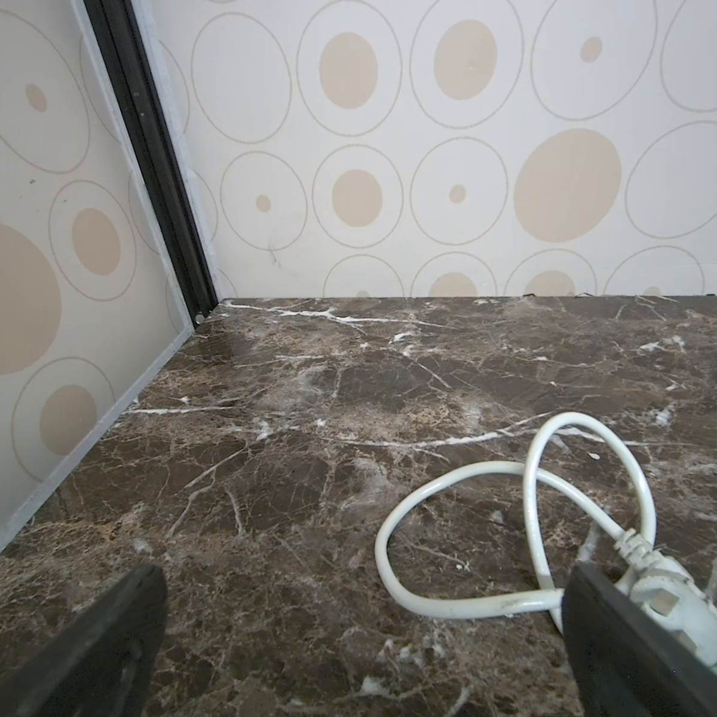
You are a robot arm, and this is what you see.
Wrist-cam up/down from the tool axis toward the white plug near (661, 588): Down.
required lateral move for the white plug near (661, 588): Right.
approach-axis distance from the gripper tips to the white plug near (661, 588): 2.0 inches.
